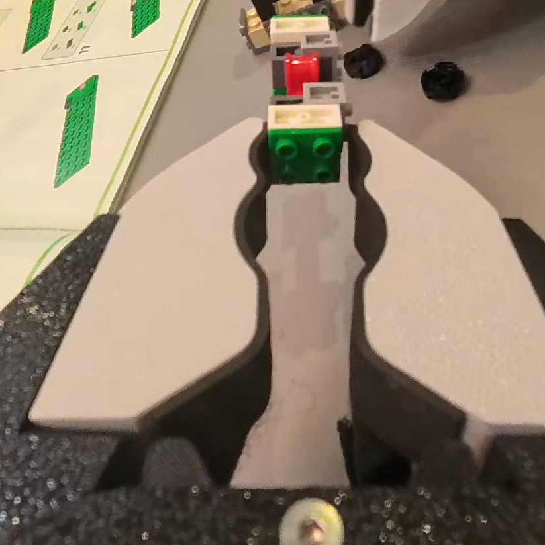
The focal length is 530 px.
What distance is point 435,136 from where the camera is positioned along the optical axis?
0.594 feet

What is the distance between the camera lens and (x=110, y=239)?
0.092 m

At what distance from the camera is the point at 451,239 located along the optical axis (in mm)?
89

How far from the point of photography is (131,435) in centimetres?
6.9

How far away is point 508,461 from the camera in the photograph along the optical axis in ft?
0.210

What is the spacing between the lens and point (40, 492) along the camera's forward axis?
2.52 inches
